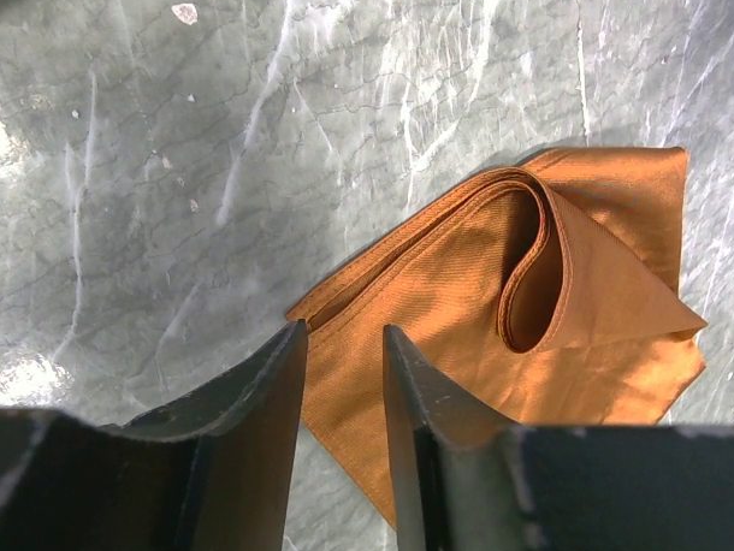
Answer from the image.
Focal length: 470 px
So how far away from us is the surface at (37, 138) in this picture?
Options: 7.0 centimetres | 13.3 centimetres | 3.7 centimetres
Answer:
13.3 centimetres
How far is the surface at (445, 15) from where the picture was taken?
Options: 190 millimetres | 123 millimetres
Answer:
190 millimetres
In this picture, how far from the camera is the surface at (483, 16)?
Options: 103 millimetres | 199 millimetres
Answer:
199 millimetres
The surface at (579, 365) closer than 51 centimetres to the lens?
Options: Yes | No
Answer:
Yes
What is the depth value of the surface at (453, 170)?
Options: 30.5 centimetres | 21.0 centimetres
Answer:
21.0 centimetres
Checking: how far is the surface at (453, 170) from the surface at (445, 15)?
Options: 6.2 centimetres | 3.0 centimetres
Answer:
6.2 centimetres
